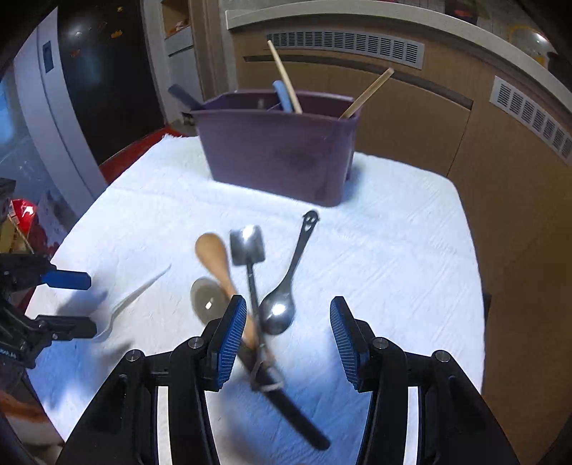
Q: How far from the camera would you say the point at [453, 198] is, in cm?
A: 25.5 centimeters.
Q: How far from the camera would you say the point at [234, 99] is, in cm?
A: 25.1 centimeters.
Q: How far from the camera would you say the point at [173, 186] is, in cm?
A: 28.8 centimeters.
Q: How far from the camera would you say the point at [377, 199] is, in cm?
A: 25.2 centimeters.
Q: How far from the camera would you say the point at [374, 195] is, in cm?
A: 25.8 centimeters.
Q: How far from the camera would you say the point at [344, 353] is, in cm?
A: 8.7 centimeters.
